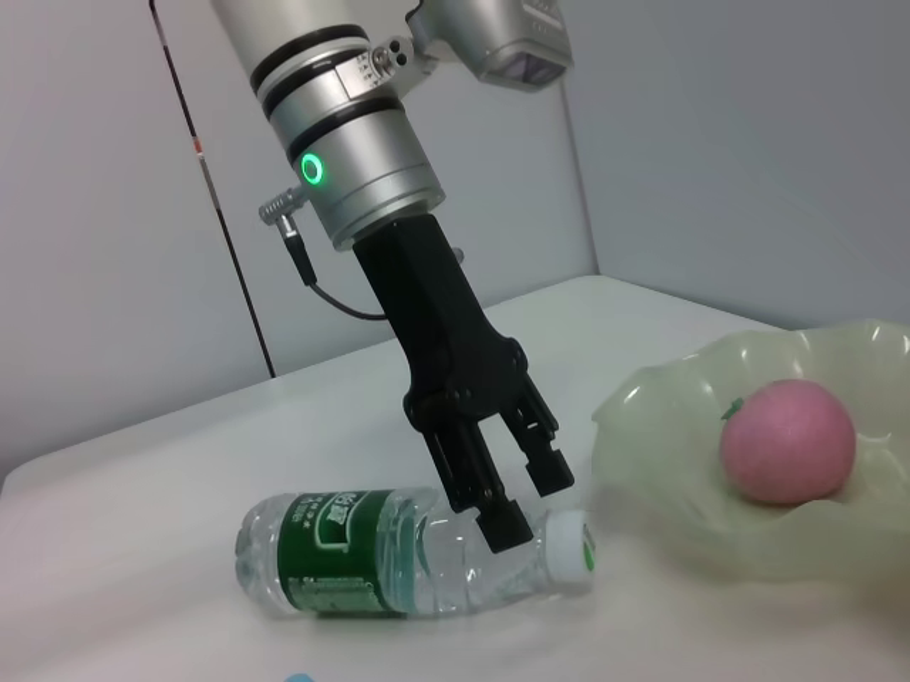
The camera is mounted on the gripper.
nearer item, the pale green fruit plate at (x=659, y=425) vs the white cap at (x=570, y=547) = the white cap
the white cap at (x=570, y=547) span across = 0.023 meters
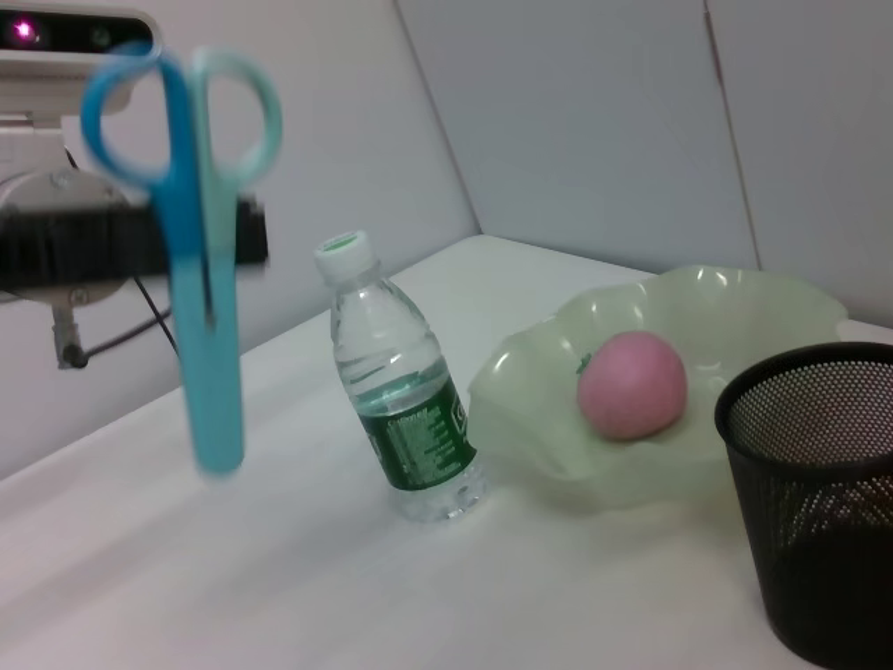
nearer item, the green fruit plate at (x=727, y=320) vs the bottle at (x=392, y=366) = the bottle
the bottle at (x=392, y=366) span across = 0.056 meters
